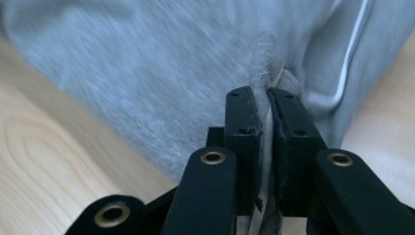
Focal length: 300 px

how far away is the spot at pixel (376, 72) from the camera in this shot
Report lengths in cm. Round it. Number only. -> 13
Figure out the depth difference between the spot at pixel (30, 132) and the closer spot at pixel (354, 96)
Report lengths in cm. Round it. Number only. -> 6
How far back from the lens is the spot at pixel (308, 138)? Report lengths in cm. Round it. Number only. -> 7
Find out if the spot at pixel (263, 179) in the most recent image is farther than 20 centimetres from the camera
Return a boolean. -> false
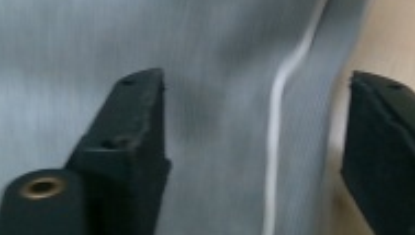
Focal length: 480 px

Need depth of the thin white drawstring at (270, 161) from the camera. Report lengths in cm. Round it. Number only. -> 10
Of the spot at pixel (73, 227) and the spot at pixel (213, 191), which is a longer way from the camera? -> spot at pixel (213, 191)
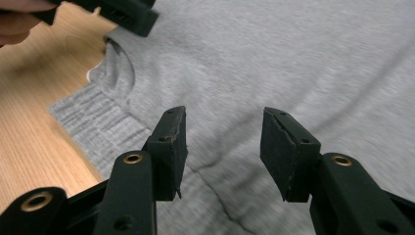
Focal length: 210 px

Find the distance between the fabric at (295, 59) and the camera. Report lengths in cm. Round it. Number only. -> 20
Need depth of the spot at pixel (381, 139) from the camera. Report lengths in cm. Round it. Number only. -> 14
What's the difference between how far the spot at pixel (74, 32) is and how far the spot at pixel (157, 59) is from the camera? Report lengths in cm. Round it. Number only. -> 4
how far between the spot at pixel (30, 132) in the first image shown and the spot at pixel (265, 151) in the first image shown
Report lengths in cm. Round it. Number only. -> 16
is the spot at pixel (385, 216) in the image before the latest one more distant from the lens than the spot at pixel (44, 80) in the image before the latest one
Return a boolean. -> false
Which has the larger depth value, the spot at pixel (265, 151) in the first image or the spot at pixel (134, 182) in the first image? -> spot at pixel (134, 182) in the first image
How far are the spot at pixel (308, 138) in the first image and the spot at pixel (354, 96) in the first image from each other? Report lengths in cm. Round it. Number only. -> 8
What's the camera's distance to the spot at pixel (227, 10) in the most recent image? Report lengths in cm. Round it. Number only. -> 26
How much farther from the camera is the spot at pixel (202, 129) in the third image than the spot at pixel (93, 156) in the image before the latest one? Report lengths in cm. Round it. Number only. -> 9
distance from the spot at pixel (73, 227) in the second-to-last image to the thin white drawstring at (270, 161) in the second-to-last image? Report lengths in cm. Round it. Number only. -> 5
